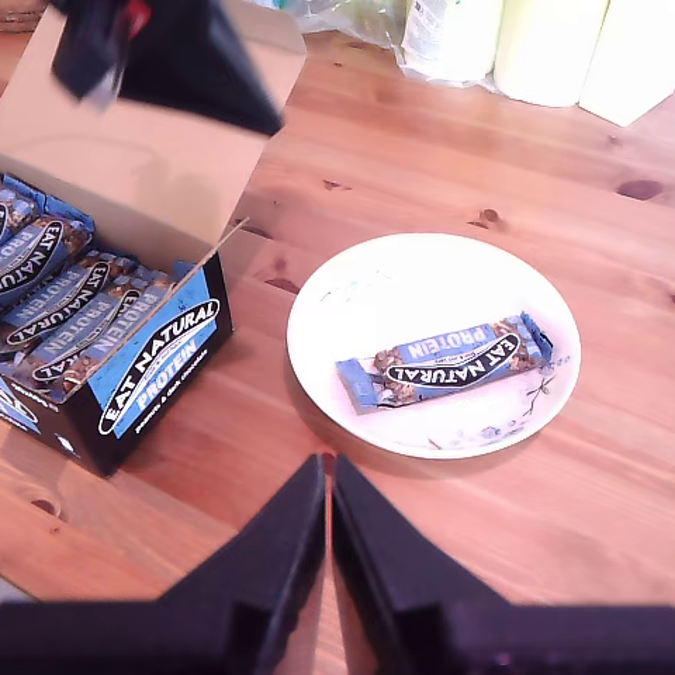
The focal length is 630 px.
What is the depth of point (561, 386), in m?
0.406
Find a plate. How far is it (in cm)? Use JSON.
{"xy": [343, 290], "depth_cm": 48.1}
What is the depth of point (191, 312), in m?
0.411
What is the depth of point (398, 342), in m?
0.464
